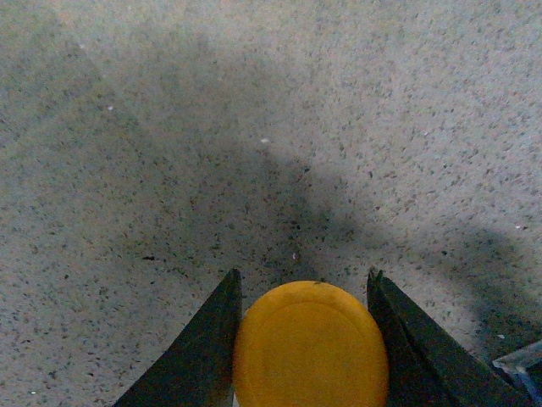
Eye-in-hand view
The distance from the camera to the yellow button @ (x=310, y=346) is 8 cm.
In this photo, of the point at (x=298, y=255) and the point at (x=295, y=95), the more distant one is the point at (x=295, y=95).
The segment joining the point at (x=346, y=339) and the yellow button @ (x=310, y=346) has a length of 1 cm.
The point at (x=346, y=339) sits 8 cm from the camera.
